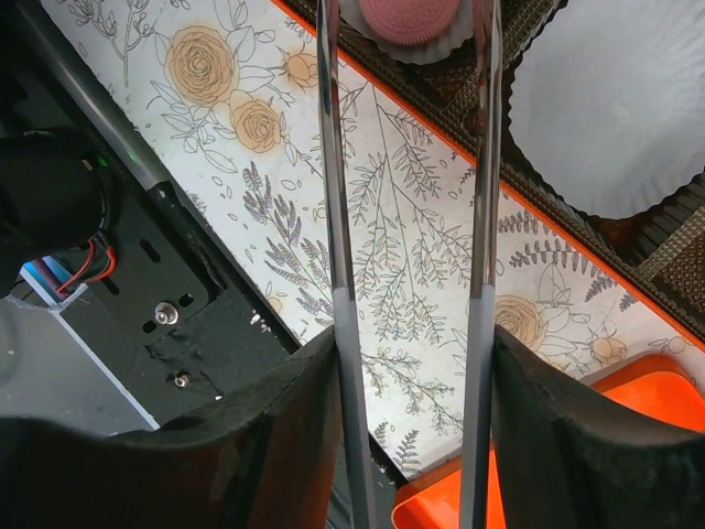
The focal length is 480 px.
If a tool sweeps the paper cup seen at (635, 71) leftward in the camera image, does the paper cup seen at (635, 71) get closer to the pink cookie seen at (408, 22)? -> yes
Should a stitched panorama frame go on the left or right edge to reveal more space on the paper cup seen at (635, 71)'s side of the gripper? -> right
